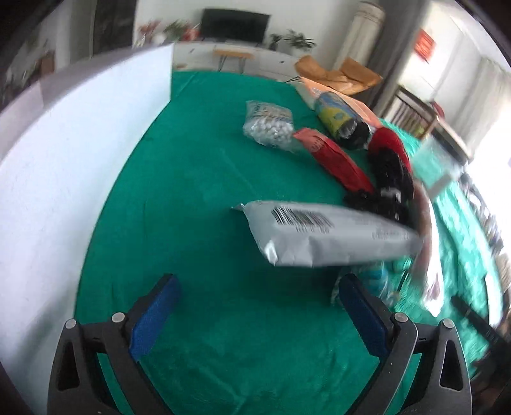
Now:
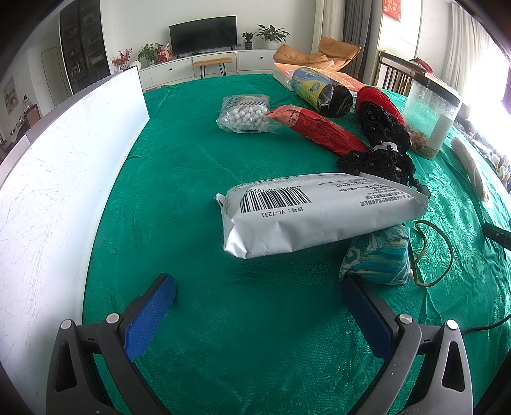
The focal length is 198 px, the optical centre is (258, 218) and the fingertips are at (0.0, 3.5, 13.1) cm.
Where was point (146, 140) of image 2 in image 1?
[164, 124]
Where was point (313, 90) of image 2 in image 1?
[336, 118]
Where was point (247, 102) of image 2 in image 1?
[275, 116]
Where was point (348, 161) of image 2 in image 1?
[355, 199]
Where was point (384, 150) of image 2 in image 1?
[390, 197]
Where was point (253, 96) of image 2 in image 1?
[278, 108]
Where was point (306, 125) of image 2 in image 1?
[326, 155]
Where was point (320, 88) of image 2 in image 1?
[343, 119]
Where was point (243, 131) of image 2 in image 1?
[264, 143]
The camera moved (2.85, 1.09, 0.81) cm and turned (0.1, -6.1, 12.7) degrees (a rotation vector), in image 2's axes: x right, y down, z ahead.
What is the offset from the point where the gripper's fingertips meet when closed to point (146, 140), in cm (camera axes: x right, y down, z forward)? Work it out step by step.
Same point in image 1: (164, 124)
Lens distortion: too large to triangulate
Depth ≈ 22.4 cm
Right of the camera ≈ -15.4 cm
Down from the camera ≈ -10.7 cm
Offset = (right, down, depth) − fingertips = (-15.4, -10.7, 22.4) − (0.0, 3.5, 13.1) = (-15.4, -14.2, 9.3) cm
Would closing now pinch that exact spot? no
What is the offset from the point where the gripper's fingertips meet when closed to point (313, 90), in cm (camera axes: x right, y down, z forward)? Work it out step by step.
Same point in image 1: (336, 118)
Lens distortion: too large to triangulate
Depth ≈ 23.3 cm
Right of the camera ≈ 7.9 cm
Down from the camera ≈ -18.5 cm
Offset = (right, down, depth) − fingertips = (7.9, -18.5, 23.3) − (0.0, 3.5, 13.1) = (7.9, -22.0, 10.2) cm
Would closing now pinch that exact spot? no
